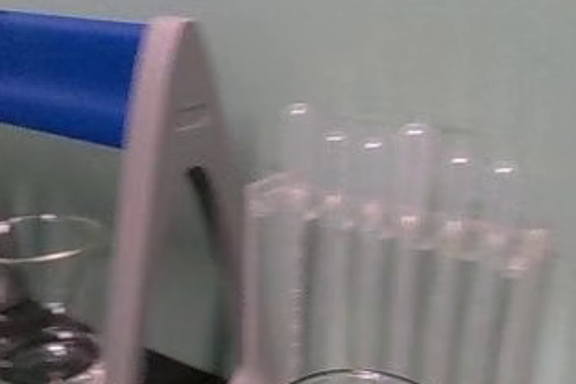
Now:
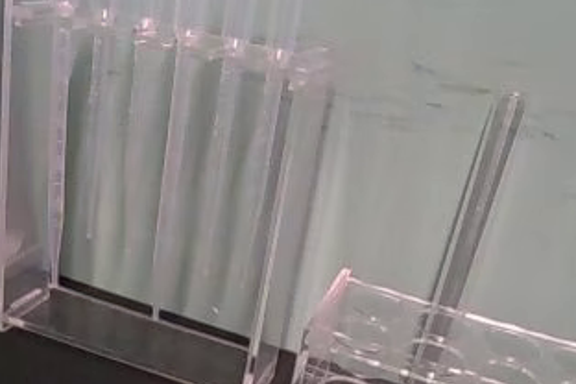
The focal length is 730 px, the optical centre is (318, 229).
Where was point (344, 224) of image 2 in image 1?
[569, 381]
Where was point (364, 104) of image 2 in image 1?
out of view
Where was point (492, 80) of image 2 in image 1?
out of view
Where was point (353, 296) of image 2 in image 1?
out of view
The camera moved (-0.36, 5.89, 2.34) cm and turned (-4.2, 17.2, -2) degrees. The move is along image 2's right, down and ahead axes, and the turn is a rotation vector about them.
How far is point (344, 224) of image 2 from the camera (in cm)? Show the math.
Same point in image 1: (569, 381)
Lens distortion: small
Without the rotation = (569, 381) rotated by (4.2, -17.2, 2) degrees = (335, 323)
Disparity in y = 323 − 224 = 99 px
Pixels from centre = 323 − 229 = 94 px
Depth = (focal length × move down − pixels from centre × move ahead) ÷ disparity = (730 × 5.89 − 94 × 2.34) ÷ 99 = (4299.7 − 219.96) ÷ 99 = 4079.74 ÷ 99 = 41.2 cm
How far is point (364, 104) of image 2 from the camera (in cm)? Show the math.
Same point in image 1: out of view, so can't triangulate
Estimated depth ≈ 38.2 cm
